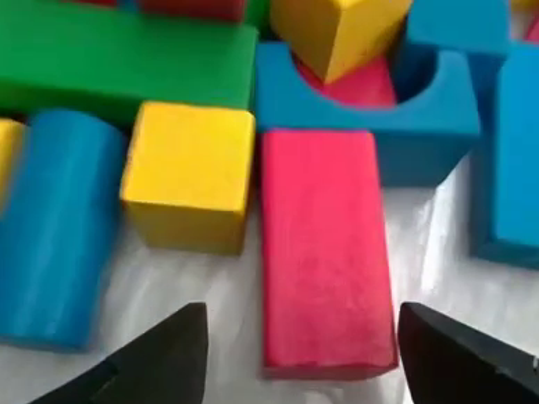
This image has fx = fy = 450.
1. Is the red rectangular block at pixel <325, 250> misaligned with the gripper's pointing axis by more than 9 millimetres? Reply YES or NO.
YES
2. In the wrist camera image, does the red rectangular block at pixel <325, 250> need to be moved right or left to be at the yellow cube at pixel <189, 175>?
left
3. Down or up in the picture: which way must the yellow cube at pixel <189, 175> go to end up at the red rectangular block at pixel <325, 250>?
down
